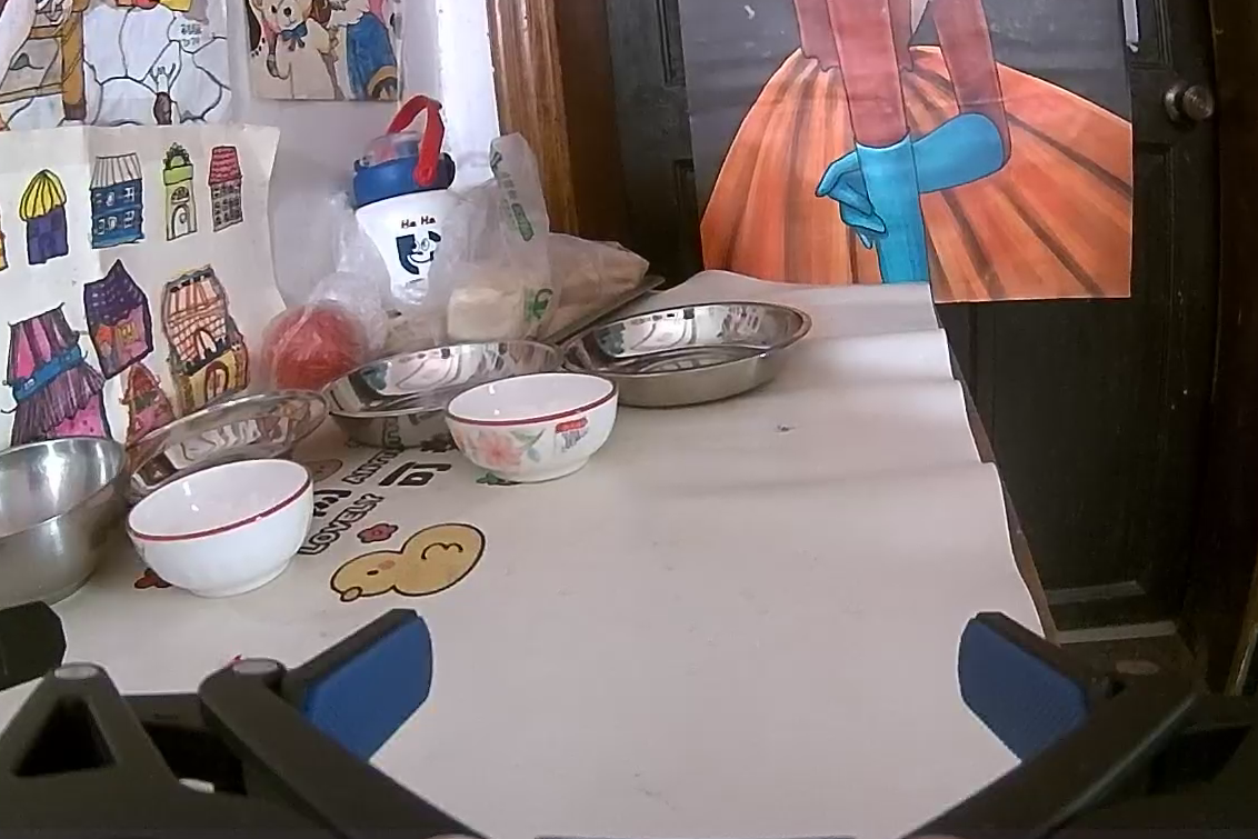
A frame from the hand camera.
Prompt: Which side, left or right, should the arm veer to deliberately nudge the poster?
a: left
b: right
Response: b

Prompt: If the poster must end up exactly halfway across the photo, which way does it travel, left or right?
a: left
b: right
Response: a

